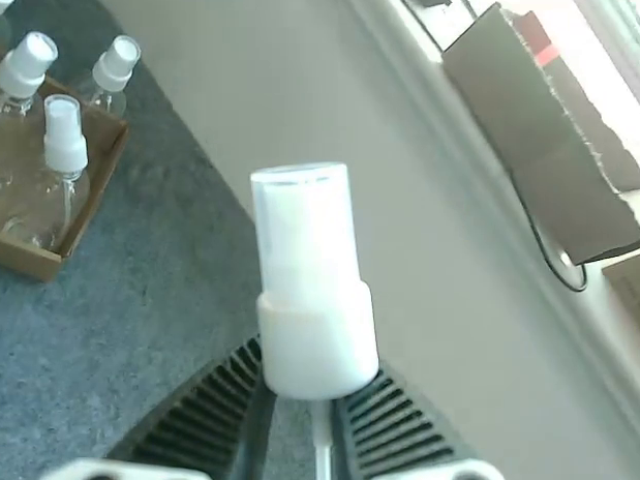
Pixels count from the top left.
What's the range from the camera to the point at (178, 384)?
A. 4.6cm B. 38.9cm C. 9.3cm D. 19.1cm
B. 38.9cm
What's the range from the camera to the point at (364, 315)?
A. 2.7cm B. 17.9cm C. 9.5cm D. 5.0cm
C. 9.5cm
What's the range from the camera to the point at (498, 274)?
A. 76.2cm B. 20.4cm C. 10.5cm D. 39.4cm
D. 39.4cm
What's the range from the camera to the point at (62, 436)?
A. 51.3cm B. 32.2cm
B. 32.2cm
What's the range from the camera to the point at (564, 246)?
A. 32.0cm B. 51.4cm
A. 32.0cm
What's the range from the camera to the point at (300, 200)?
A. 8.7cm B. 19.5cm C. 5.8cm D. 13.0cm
A. 8.7cm
